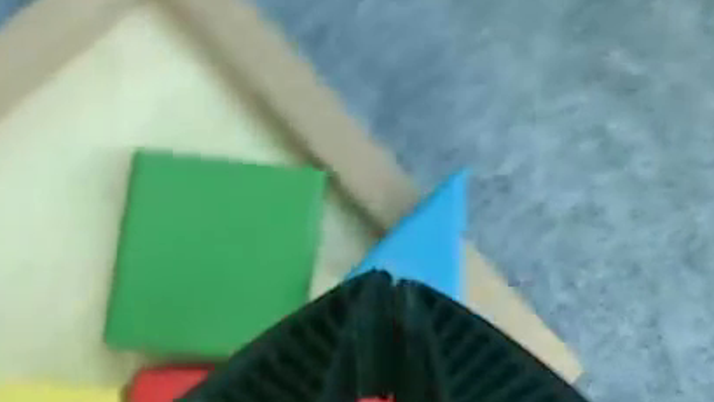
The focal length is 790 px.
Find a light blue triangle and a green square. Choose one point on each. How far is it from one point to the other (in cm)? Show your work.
Light blue triangle: at (425, 231), depth ≈ 14.0 cm
Green square: at (212, 249), depth ≈ 14.3 cm
Gap across the image ≈ 3.9 cm
Depth gap = 14.3 − 14.0 = 0.3 cm
Straight-line distance = √(gap across the image² + depth gap²) = √(3.9² + 0.3²) = 3.9 cm
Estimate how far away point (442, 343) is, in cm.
10.9
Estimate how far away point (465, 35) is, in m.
0.164
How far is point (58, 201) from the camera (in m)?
0.147
